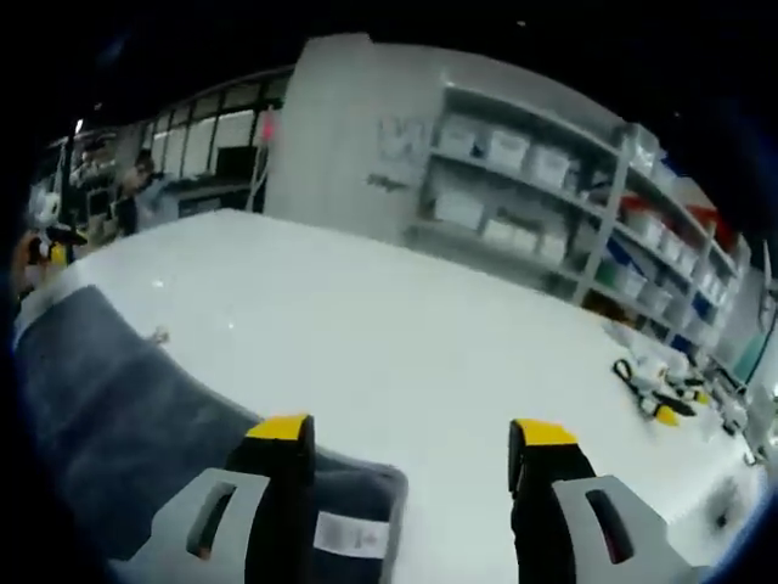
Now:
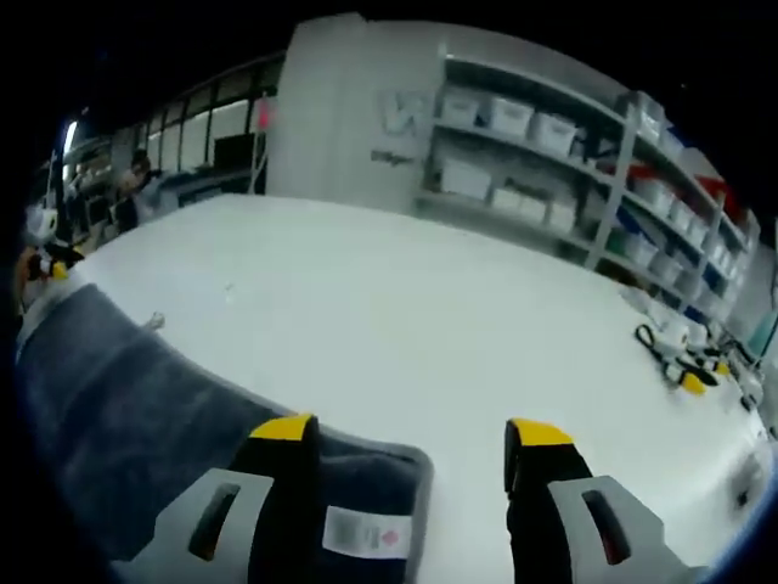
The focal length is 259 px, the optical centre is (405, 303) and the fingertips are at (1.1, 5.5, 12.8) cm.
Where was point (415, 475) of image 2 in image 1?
[393, 488]
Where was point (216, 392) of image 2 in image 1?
[217, 408]
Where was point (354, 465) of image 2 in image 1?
[340, 478]
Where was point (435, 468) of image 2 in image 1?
[410, 484]
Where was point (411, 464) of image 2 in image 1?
[390, 479]
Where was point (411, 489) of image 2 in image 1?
[389, 500]
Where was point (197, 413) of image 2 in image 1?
[198, 425]
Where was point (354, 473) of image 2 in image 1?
[340, 485]
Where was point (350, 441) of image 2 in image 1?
[337, 458]
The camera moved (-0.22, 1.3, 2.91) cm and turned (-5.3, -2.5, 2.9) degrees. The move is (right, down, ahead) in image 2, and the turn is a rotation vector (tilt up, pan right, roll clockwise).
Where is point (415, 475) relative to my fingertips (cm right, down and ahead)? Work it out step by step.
Same point in image 1: (393, 488)
Lens distortion: too large to triangulate
Depth ≈ 14.6 cm
Right of the camera ≈ 0.6 cm
Down from the camera ≈ 11.6 cm
Offset = (right, down, depth) - fingertips = (0.6, 11.6, 14.6) - (1.1, 5.5, 12.8) = (-0.5, 6.1, 1.8) cm
If I closed now, would that point be between the fingertips? no
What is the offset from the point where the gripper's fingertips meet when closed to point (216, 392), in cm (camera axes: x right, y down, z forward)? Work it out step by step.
Same point in image 1: (217, 408)
Lens distortion: too large to triangulate
Depth ≈ 17.0 cm
Right of the camera ≈ -16.4 cm
Down from the camera ≈ 7.7 cm
Offset = (right, down, depth) - fingertips = (-16.4, 7.7, 17.0) - (1.1, 5.5, 12.8) = (-17.5, 2.2, 4.2) cm
If I closed now, would that point be between the fingertips? no
